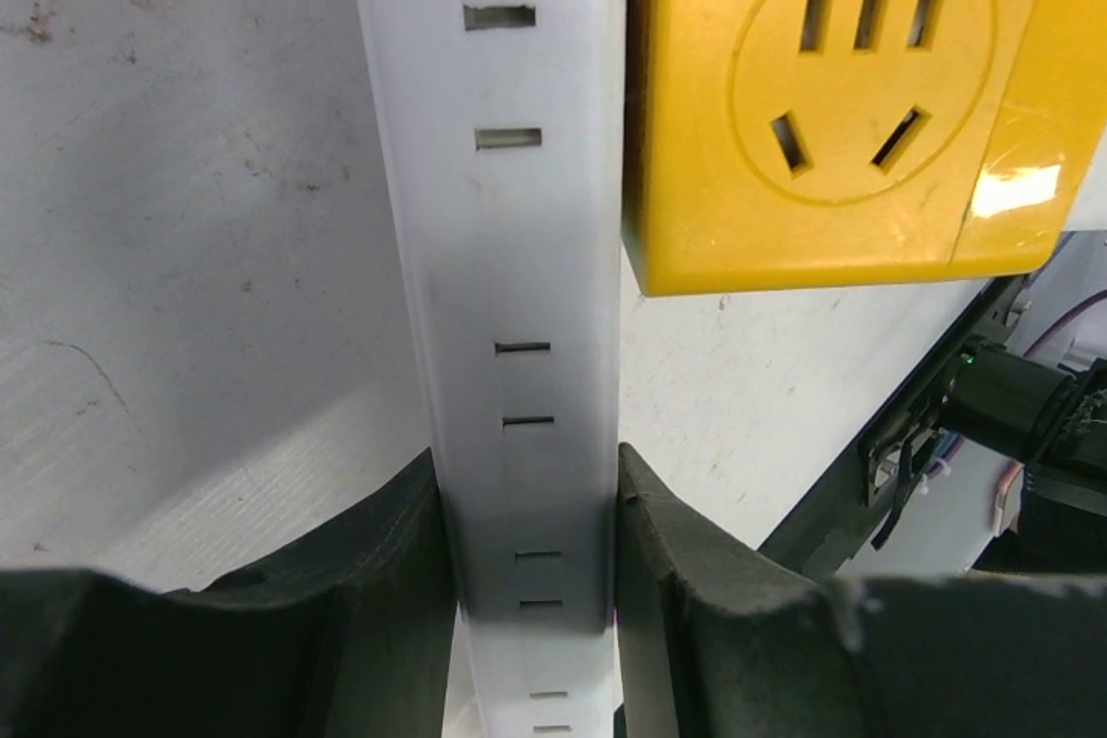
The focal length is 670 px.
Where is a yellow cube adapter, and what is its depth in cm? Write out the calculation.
Position in the image: (863, 134)
Opposite edges: (626, 147), (1093, 147)
Apparent size = 1093 - 626 = 467 px
Physical size ~ 5.9 cm
Distance = focal length * physical size / apparent size = 670 * 5.9 / 467 = 8.5 cm
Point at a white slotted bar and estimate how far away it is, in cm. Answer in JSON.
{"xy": [497, 99], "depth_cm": 7.8}
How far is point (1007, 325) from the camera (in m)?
0.473
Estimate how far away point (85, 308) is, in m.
0.118
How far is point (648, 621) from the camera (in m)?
0.079
